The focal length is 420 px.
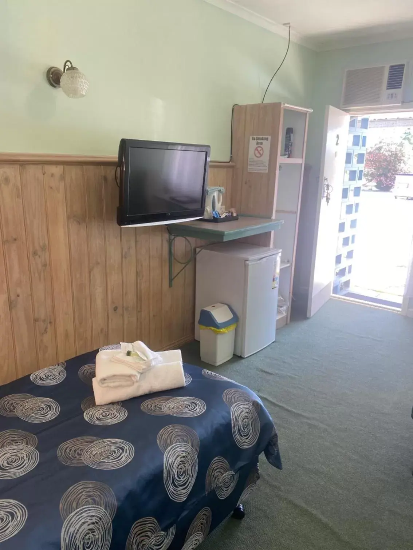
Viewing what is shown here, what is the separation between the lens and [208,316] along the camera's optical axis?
283cm

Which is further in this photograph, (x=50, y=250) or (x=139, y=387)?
(x=50, y=250)

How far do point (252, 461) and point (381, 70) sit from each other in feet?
11.9

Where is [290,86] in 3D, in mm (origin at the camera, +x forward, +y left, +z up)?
(3832, -776, 1742)

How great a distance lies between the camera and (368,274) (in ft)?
18.0

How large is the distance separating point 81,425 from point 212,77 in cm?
251

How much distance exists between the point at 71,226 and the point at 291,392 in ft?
5.44

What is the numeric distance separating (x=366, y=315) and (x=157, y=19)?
119 inches

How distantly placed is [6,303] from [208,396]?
3.58 feet

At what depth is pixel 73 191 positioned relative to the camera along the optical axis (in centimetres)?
219

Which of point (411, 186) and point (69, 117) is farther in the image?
point (411, 186)

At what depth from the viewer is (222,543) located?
160 centimetres

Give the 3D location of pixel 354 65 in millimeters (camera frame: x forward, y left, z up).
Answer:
(3918, -1394, 1976)

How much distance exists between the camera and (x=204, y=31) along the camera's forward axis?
283cm

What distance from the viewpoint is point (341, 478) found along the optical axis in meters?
1.94

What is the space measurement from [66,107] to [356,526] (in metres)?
2.32

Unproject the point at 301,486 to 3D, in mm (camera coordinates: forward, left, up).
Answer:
(1884, -429, -959)

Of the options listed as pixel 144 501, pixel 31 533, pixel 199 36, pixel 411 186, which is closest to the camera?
pixel 31 533

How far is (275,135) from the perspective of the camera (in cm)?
308

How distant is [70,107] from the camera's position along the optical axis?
83.3 inches

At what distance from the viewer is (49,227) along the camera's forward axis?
2.12 metres

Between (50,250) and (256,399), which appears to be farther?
(50,250)

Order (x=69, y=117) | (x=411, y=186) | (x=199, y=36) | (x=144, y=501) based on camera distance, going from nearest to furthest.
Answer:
(x=144, y=501)
(x=69, y=117)
(x=199, y=36)
(x=411, y=186)
